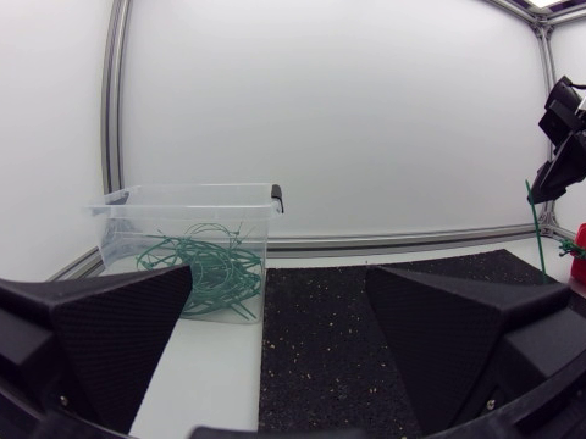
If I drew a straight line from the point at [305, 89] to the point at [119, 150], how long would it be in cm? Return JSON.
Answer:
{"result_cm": 45.4}
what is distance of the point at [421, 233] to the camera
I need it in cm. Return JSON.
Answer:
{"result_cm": 65.0}
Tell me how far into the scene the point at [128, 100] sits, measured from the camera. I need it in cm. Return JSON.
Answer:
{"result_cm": 52.9}
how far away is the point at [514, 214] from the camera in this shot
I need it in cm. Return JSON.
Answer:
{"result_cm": 69.0}
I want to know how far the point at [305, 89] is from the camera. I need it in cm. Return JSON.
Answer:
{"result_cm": 55.8}
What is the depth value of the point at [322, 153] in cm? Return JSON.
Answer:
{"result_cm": 60.0}
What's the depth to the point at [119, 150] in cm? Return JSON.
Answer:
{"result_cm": 54.0}
